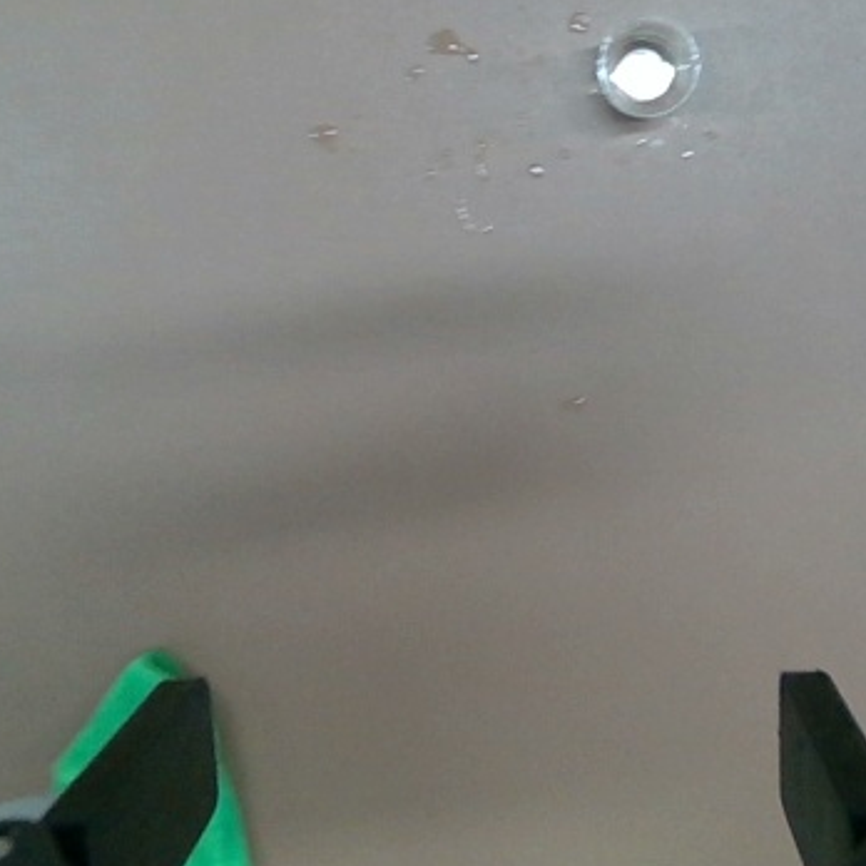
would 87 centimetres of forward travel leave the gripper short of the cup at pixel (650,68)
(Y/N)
N
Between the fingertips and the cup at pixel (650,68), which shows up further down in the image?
The fingertips are further down in the image.
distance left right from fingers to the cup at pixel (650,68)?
64 millimetres right to line up with the cup at pixel (650,68).
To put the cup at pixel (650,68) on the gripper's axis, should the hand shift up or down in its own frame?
To aim directly at the cup at pixel (650,68), the end effector must shift, in its own frame, up.
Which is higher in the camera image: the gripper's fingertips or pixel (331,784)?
In the camera image, the gripper's fingertips appear higher than pixel (331,784).
